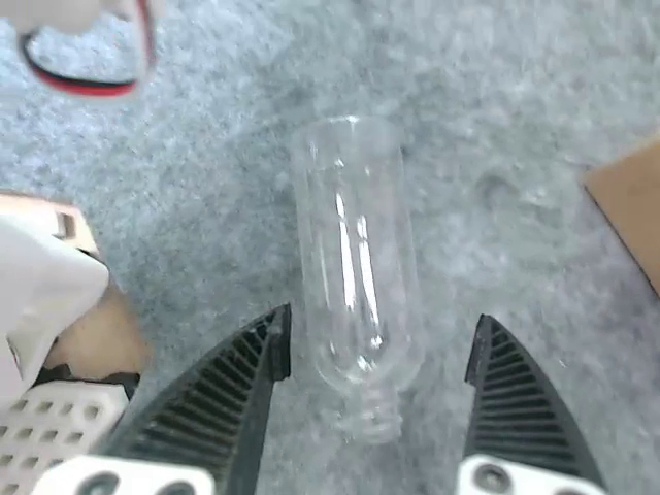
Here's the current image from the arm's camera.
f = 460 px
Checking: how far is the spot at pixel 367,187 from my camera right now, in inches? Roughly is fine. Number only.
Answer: 8
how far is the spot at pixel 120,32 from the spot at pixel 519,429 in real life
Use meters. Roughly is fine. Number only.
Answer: 0.23
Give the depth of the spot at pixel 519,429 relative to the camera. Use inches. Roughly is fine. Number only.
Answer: 3
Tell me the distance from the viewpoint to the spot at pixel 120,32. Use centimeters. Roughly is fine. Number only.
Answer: 22
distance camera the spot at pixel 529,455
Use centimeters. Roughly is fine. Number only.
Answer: 8
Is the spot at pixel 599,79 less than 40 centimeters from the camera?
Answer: Yes
